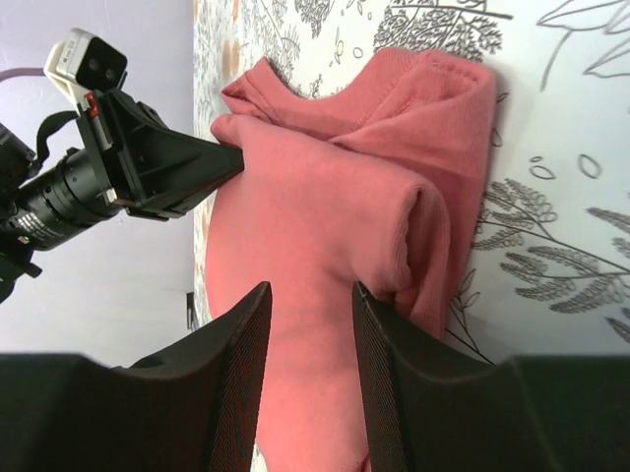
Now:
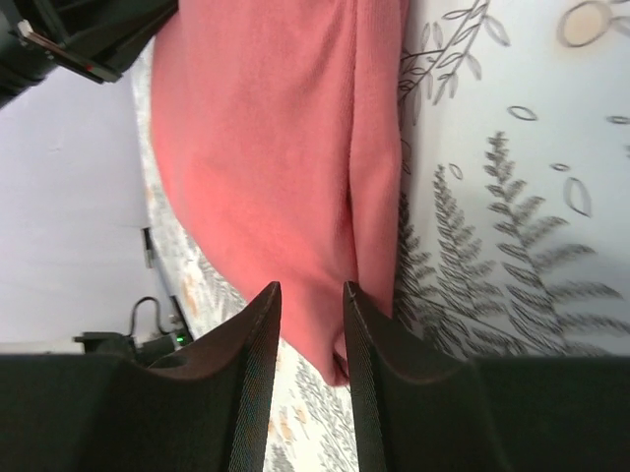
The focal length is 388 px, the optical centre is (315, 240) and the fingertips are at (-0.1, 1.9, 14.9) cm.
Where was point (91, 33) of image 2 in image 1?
[164, 196]
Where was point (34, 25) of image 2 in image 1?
[119, 190]
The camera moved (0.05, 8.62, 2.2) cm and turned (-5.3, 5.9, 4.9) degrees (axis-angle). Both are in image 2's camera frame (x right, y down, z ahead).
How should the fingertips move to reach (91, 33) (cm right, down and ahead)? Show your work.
In image 1: (164, 196)
Lens distortion: small
With the camera's turn undone = (164, 196) rotated by (5.3, -5.9, -4.9) degrees = (108, 172)
Disparity in y = 172 - 33 = 139 px
Pixels from centre = 172 - 240 = -68 px
Depth = (focal length · move down - pixels from centre · move ahead) / disparity = (388 · 8.62 - (-68) · 2.2) / 139 = (3344.56 - (-149.6)) / 139 = 3494.16 / 139 = 25.1 cm
Right of the camera ≈ -14.7 cm
Down from the camera ≈ -13.6 cm
From the fingertips = (right, down, depth) - fingertips = (-14.7, -13.6, 25.1) - (-0.1, 1.9, 14.9) = (-14.6, -15.5, 10.2) cm
Between the fingers? no
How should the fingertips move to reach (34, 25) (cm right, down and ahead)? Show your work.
In image 1: (119, 190)
Lens distortion: small
With the camera's turn undone = (119, 190) rotated by (5.3, -5.9, -4.9) degrees = (57, 169)
Disparity in y = 169 - 25 = 144 px
Pixels from centre = 169 - 240 = -71 px
Depth = (focal length · move down - pixels from centre · move ahead) / disparity = (388 · 8.62 - (-71) · 2.2) / 144 = (3344.56 - (-156.2)) / 144 = 3500.76 / 144 = 24.3 cm
Right of the camera ≈ -17.8 cm
Down from the camera ≈ -13.7 cm
From the fingertips = (right, down, depth) - fingertips = (-17.8, -13.7, 24.3) - (-0.1, 1.9, 14.9) = (-17.7, -15.6, 9.4) cm
Between the fingers? no
